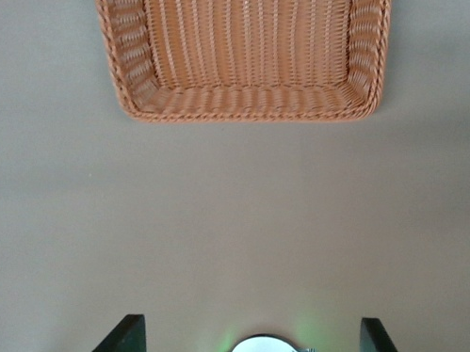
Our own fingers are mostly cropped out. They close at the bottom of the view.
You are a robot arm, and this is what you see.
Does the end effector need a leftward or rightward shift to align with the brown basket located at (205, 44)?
Left.
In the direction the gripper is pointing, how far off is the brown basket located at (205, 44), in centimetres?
35.6 cm.
